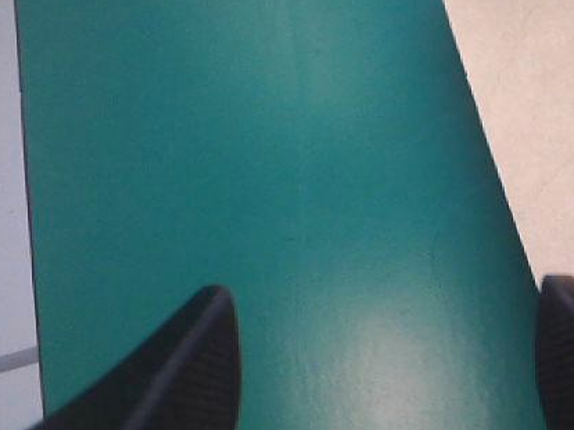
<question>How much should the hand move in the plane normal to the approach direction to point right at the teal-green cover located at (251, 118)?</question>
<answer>left 68 mm and down 42 mm</answer>
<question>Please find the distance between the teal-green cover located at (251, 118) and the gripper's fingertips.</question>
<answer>262 mm</answer>
